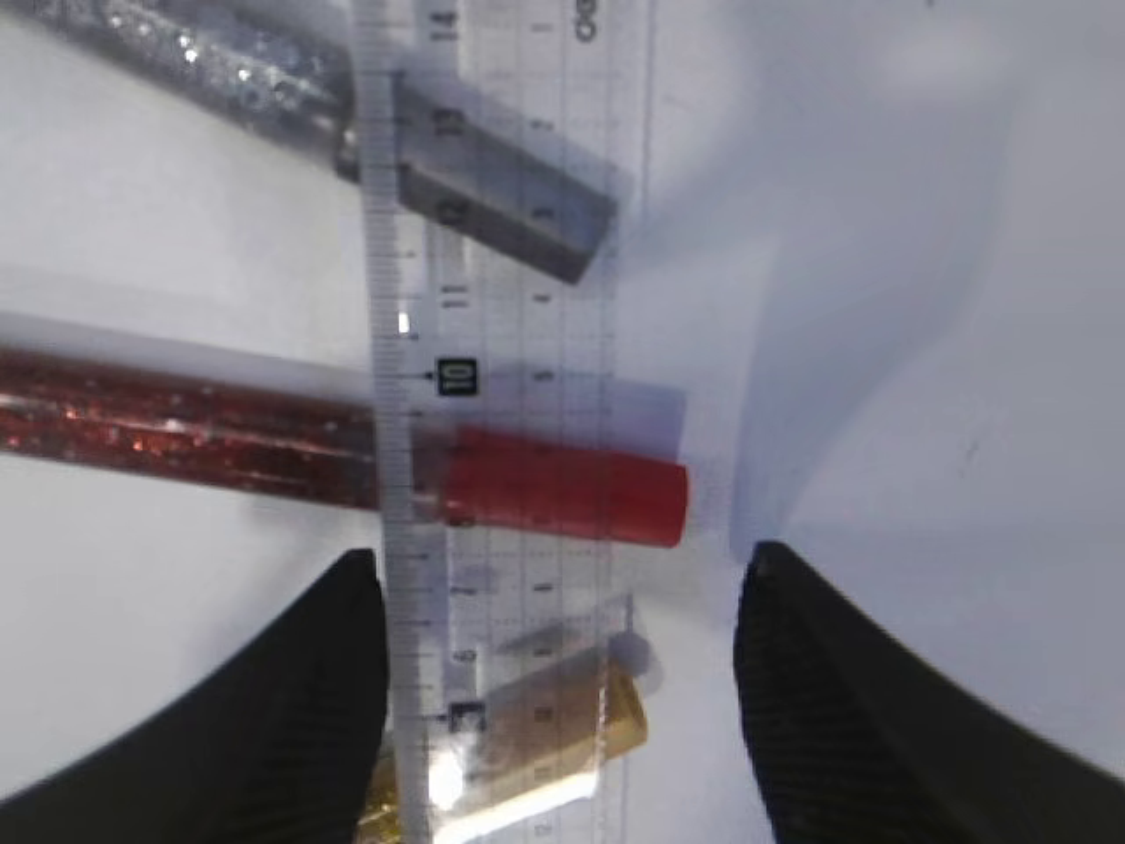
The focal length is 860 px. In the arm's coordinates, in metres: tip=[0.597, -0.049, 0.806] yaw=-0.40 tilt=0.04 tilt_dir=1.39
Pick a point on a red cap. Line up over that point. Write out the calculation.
Red cap: pixel (563, 494)
Going straight down, the gripper lands at: (558, 570)
Gap right in the picture ≈ 0.001 m
Gap up in the picture ≈ 0.011 m
Picture right, in the arm's axes = (cos(yaw), sin(yaw)) = (cos(-0.40), sin(-0.40)) = (0.921, -0.389)
Picture up, in the arm's axes = (-sin(yaw), cos(yaw)) = (0.389, 0.921)
Move = gap right × picture right + gap up × picture up = 0.001 × (0.921, -0.389) + 0.011 × (0.389, 0.921) = (0.005, 0.010) m
Target = tip + move = (0.597, -0.049) + (0.005, 0.010) = (0.602, -0.039) m
Length of the move = √(0.005² + 0.010²) = 0.011 m
Lined up before moving (within 0.02 m)? 0.011 < 0.02, so yes
